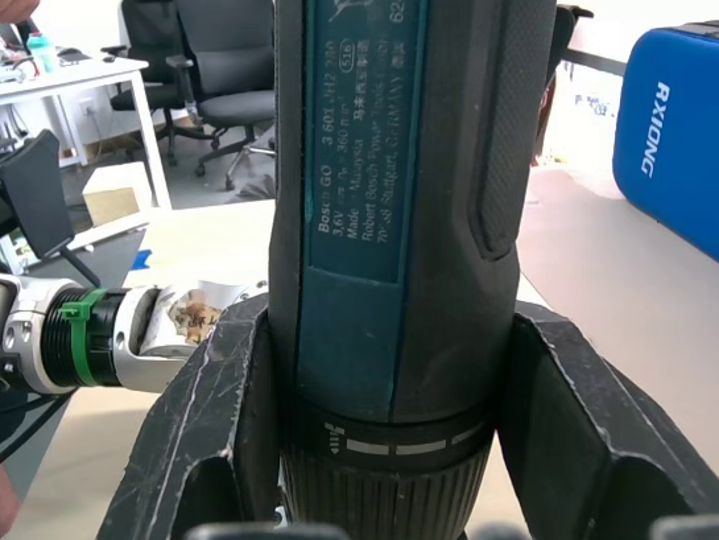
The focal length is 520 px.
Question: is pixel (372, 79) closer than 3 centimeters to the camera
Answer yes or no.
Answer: no

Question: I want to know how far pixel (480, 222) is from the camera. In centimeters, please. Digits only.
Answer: 6.4

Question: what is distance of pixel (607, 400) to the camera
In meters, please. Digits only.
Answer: 0.062

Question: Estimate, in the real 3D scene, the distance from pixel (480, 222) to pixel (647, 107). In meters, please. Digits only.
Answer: 0.591

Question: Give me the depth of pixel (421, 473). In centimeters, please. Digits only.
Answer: 7.7

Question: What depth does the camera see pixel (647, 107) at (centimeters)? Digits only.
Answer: 54.9

